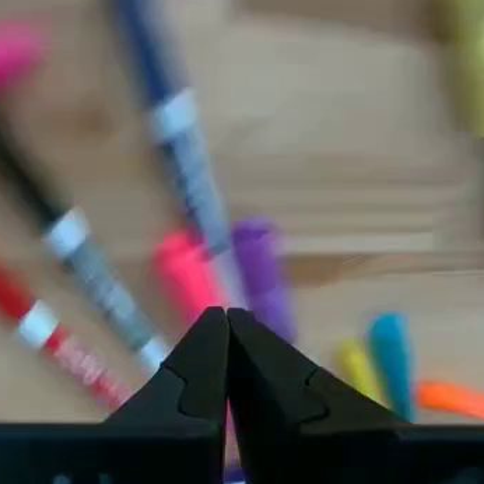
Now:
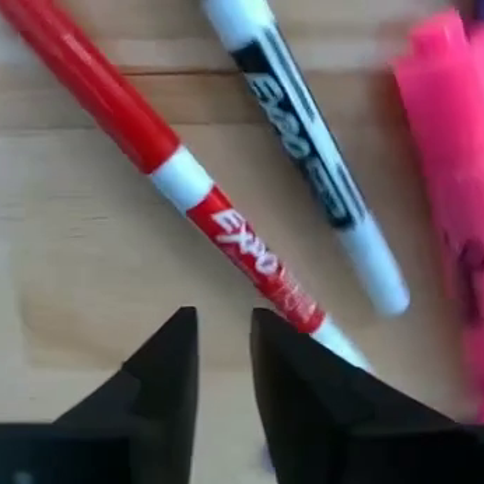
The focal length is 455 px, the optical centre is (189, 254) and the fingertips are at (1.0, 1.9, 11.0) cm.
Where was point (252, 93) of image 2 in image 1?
[77, 273]
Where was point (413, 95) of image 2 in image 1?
[168, 275]
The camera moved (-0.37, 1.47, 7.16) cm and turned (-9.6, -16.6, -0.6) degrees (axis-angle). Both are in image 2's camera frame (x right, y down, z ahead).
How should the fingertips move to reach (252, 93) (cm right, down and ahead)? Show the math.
In image 1: (77, 273)
Lens distortion: small
Corrected for the turn = (77, 273) rotated by (9.6, 16.6, 0.6) degrees = (211, 196)
Parallax in y = 196 - 93 = 103 px
Pixels from centre = 196 - 254 = -58 px
Depth = (focal length · move down - pixels from centre · move ahead) / parallax = (455 · 1.47 - (-58) · 7.16) / 103 = (668.85 - (-415.28)) / 103 = 1084.13 / 103 = 10.5 cm
Right of the camera = (x - centre x) · depth / focal length = (252 - 189) · 10.5 / 455 = 1.5 cm
Down from the camera = (y - centre y) · depth / focal length = (93 - 254) · 10.5 / 455 = -3.7 cm
Offset = (right, down, depth) - fingertips = (1.5, -3.7, 10.5) - (1.0, 1.9, 11.0) = (0.5, -5.6, -0.5) cm
If I closed now, would that point be between the fingertips? no
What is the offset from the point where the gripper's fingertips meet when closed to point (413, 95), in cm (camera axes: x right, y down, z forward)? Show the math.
In image 1: (168, 275)
Lens distortion: small
Corrected for the turn = (168, 275) rotated by (9.6, 16.6, 0.6) degrees = (303, 198)
Parallax in x = 303 - 413 = -110 px
Pixels from centre = 303 - 189 = 114 px
Depth = (focal length · move right - pixels from centre · move ahead) / parallax = (455 · (-0.37) - 114 · 7.16) / (-110) = (-168.35 - 816.24) / (-110) = -984.59 / (-110) = 9.0 cm
Right of the camera = (x - centre x) · depth / focal length = (413 - 189) · 9.0 / 455 = 4.4 cm
Down from the camera = (y - centre y) · depth / focal length = (95 - 254) · 9.0 / 455 = -3.1 cm
Offset = (right, down, depth) - fingertips = (4.4, -3.1, 9.0) - (1.0, 1.9, 11.0) = (3.4, -5.0, -2.0) cm
If I closed now, would that point be between the fingertips? no
